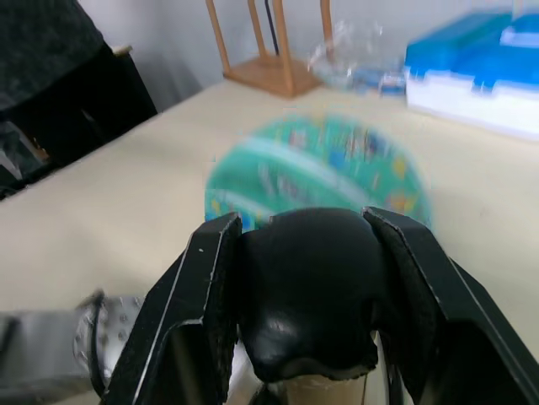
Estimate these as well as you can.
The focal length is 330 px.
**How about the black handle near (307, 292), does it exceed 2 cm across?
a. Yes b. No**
a

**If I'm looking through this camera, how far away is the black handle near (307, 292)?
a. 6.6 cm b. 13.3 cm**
a

